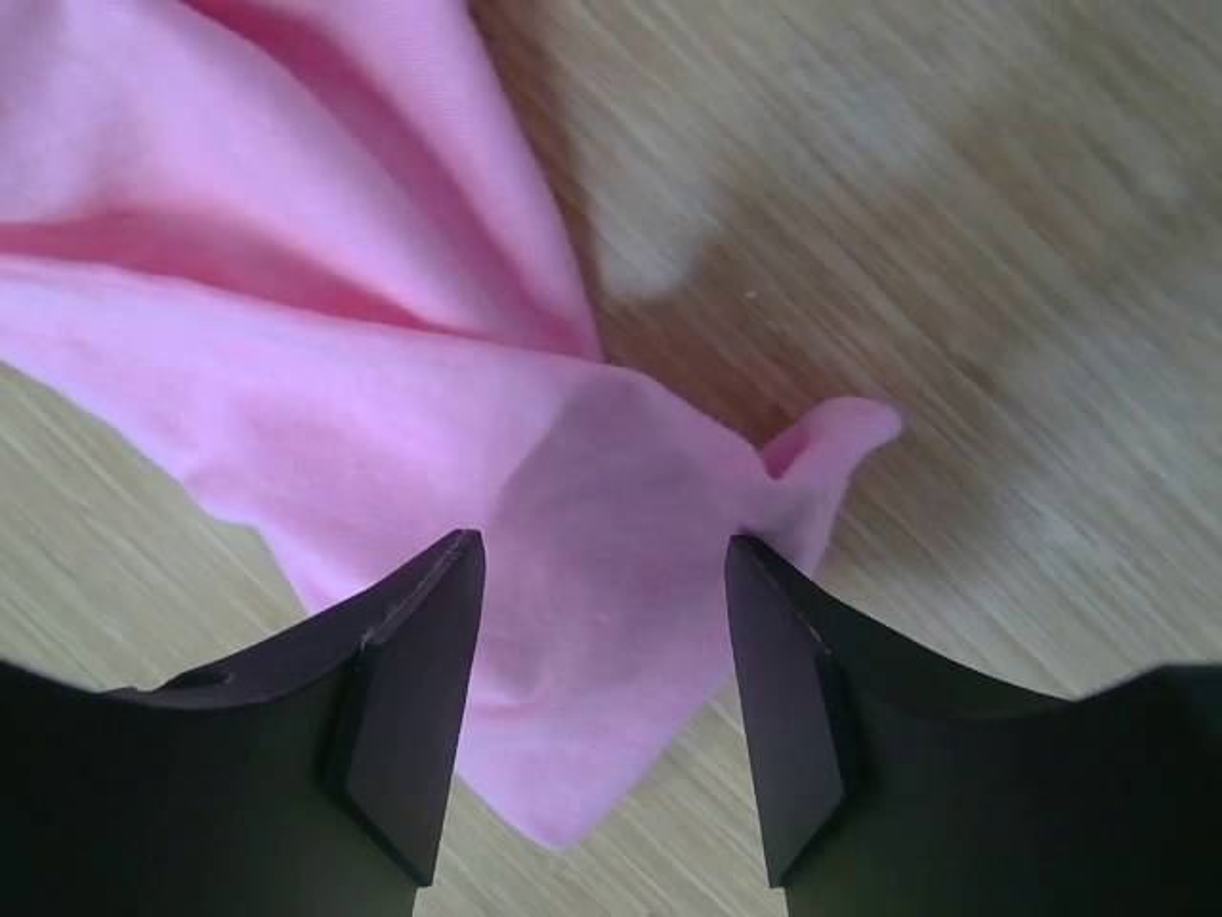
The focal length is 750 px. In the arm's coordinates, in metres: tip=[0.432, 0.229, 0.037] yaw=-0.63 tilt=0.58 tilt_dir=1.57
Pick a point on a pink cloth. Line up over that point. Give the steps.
Pink cloth: pixel (287, 258)
Where the gripper would land: (604, 542)
Gap right in the picture ≈ -0.065 m
Gap up in the picture ≈ 0.052 m
Picture right, in the arm's axes = (cos(yaw), sin(yaw)) = (cos(-0.63), sin(-0.63)) = (0.808, -0.589)
Picture up, in the arm's axes = (-sin(yaw), cos(yaw)) = (0.589, 0.808)
Move = gap right * picture right + gap up * picture up = -0.065 * (0.808, -0.589) + 0.052 * (0.589, 0.808) = (-0.022, 0.080) m
Goal = tip + move = (0.432, 0.229) + (-0.022, 0.080) = (0.410, 0.309) m
Length of the move = sqrt((-0.022)^2 + 0.080^2) = 0.083 m
Lined up before moving (within 0.02 m)? 0.083 >= 0.02, so no
